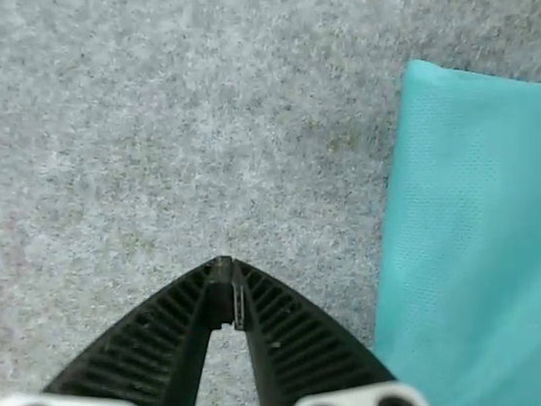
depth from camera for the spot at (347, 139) 16.7 cm
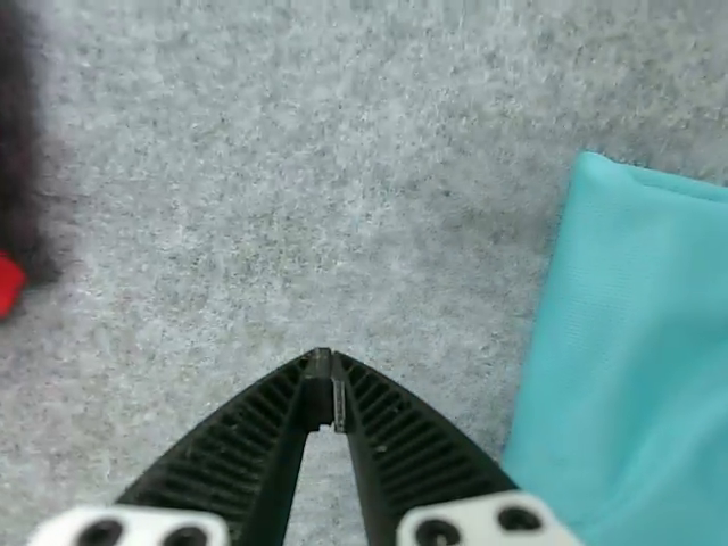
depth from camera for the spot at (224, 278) 17.4 cm
